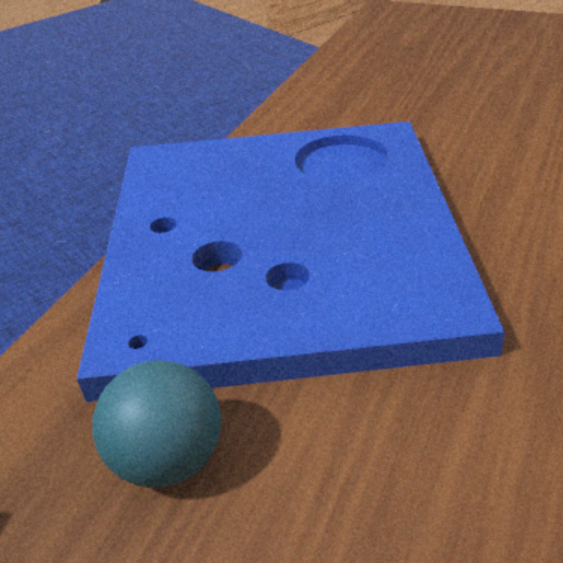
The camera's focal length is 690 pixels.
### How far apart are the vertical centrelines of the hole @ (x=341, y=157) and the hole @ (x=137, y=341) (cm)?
Approx. 15.6 cm.

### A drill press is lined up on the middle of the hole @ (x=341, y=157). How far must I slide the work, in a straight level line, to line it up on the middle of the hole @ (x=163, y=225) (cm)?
Approx. 10.1 cm.

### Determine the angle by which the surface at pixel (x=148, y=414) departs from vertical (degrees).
Approx. 56°.

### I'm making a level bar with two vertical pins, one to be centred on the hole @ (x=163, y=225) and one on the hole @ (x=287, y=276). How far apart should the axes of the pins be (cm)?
Approx. 7.2 cm.

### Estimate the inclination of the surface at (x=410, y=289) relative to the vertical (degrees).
Approx. 90°.

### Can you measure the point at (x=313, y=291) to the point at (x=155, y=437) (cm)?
Approx. 9.8 cm.

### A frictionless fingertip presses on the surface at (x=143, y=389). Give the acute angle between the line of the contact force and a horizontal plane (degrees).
Approx. 81°.

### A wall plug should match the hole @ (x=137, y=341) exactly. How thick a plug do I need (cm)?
Approx. 0.8 cm.

